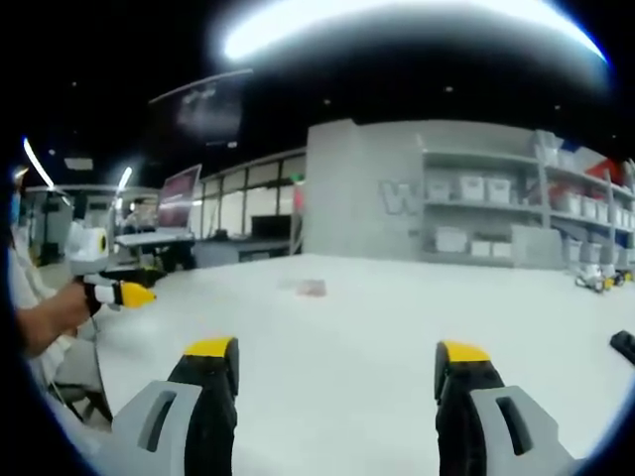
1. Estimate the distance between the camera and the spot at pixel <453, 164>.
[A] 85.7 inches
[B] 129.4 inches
A
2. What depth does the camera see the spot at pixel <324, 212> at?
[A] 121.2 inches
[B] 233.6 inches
A
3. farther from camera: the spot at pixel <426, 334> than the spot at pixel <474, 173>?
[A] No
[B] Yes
A
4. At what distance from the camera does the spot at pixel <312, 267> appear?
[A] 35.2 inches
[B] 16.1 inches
A
